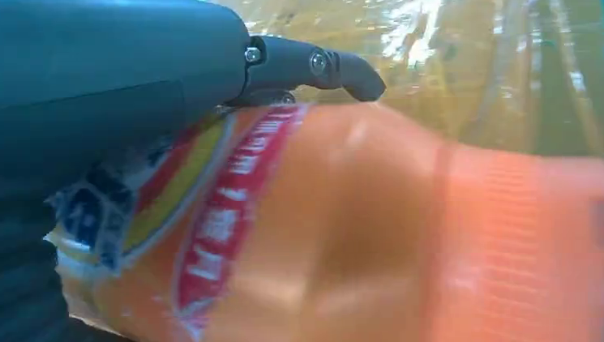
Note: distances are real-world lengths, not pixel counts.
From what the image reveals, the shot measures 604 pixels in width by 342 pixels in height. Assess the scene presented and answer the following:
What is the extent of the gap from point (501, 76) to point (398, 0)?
3.43 inches

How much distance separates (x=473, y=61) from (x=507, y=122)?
36mm

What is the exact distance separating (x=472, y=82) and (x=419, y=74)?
0.077ft

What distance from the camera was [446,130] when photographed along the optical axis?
140 millimetres

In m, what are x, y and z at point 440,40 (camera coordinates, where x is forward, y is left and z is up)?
(0.168, -0.067, 0.063)

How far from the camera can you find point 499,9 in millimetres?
167

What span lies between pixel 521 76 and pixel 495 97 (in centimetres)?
1.5

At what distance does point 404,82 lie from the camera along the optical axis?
0.532 ft

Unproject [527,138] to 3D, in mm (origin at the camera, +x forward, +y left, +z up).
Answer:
(127, -83, 12)

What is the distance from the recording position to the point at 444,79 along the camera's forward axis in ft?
0.504

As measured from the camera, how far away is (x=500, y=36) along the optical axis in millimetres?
157

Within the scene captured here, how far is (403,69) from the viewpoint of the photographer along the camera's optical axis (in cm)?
16.7

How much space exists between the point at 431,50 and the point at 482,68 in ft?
0.087

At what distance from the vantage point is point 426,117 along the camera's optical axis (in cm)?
14.7

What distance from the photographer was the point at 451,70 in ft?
0.508

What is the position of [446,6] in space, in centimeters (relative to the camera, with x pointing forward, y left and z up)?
(18.1, -7.5, 8.5)

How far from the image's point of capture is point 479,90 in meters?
0.145
